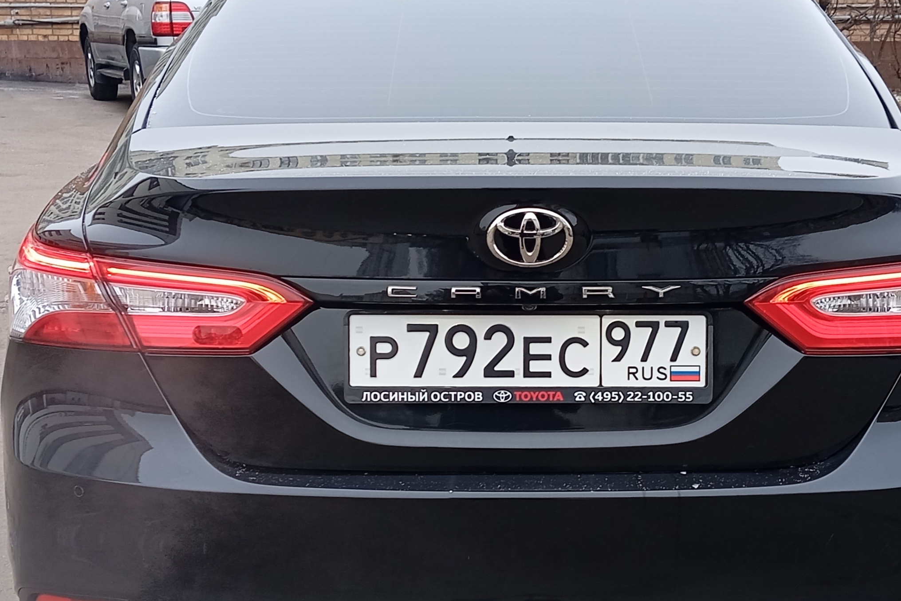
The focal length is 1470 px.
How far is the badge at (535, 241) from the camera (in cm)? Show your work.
Edges: (484, 237), (575, 237)
Actual size ~ 12.7 cm
Apparent size = 575 - 484 = 91 px
Depth = focal length * actual size / apparent size = 1470 * 12.7 / 91 = 205.2 cm
